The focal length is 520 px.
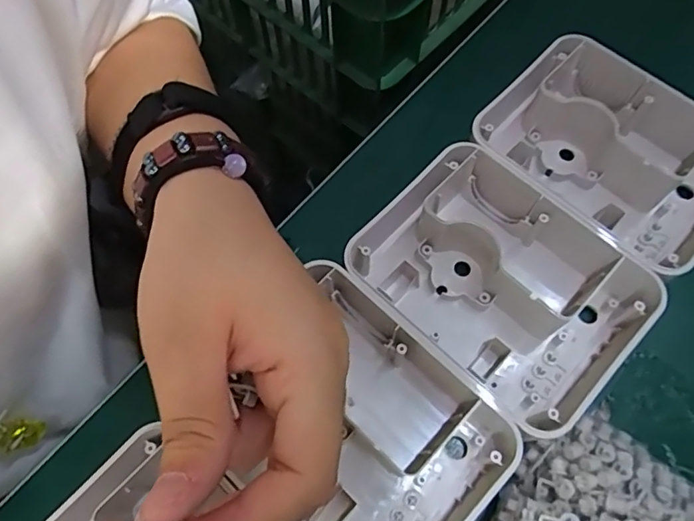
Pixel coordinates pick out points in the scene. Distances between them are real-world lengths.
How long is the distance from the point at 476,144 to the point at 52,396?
0.24 meters

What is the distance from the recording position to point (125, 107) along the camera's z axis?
0.26m

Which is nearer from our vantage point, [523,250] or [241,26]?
[523,250]

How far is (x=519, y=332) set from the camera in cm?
27.1

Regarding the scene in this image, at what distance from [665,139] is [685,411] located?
0.15 m

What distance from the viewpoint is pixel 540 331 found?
269mm

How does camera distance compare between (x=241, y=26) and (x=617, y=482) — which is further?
(x=241, y=26)

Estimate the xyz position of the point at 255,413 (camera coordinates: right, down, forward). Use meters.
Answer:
(-0.030, 0.049, 0.169)

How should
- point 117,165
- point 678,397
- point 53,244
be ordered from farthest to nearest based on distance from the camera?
point 678,397
point 117,165
point 53,244

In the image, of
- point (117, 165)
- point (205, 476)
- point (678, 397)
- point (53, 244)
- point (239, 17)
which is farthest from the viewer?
point (239, 17)

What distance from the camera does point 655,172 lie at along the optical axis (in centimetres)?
27.1

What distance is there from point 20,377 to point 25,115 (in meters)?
0.11

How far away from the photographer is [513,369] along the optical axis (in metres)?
0.26

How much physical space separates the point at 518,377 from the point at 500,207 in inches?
3.64

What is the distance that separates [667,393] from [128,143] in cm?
28.2

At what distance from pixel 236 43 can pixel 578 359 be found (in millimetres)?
381

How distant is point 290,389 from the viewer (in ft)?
0.46

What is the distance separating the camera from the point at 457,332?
0.922 ft

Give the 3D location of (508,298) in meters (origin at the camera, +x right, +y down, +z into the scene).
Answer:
(0.085, 0.020, 0.274)

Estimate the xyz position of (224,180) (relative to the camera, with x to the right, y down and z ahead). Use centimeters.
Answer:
(-4.2, -2.8, 18.0)

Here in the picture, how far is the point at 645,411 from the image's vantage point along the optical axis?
0.851 feet

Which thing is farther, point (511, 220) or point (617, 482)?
point (511, 220)

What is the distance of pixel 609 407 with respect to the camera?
0.26 m
